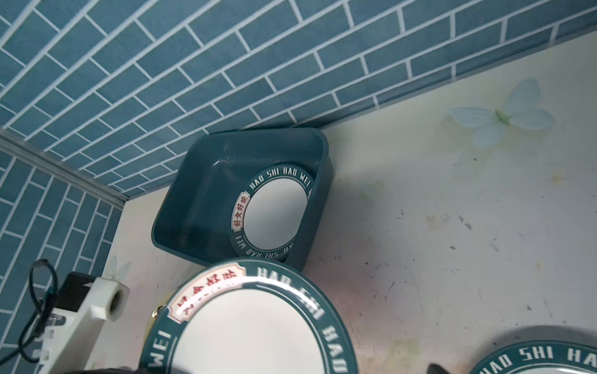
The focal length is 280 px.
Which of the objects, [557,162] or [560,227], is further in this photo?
[557,162]

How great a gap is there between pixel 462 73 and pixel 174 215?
1.933ft

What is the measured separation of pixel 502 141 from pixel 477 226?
119 millimetres

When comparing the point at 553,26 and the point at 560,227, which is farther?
the point at 553,26

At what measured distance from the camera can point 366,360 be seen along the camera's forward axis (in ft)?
1.10

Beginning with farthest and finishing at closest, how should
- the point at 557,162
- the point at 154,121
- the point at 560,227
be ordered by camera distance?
the point at 154,121
the point at 557,162
the point at 560,227

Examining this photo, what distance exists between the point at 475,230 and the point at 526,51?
0.28m

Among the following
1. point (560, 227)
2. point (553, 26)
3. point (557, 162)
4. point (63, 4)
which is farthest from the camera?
point (553, 26)

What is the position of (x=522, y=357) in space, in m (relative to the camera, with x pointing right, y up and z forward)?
(0.218, -0.155, 0.270)

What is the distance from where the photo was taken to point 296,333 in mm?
211

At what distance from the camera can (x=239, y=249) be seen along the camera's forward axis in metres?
0.48

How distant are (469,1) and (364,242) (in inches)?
13.07

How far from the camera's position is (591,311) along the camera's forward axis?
278 millimetres

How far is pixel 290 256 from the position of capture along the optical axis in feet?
1.21

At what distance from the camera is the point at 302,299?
0.21 metres

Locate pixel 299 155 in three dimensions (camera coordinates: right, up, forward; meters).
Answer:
(0.001, 0.051, 0.524)

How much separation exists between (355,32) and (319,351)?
41.3cm

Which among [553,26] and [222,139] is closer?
[553,26]

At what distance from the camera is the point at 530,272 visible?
0.31 meters

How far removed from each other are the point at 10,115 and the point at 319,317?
0.77 meters

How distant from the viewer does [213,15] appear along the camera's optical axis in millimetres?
422

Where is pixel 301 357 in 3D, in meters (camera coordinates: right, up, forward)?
(0.002, -0.123, 0.203)

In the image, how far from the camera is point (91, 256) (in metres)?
0.71
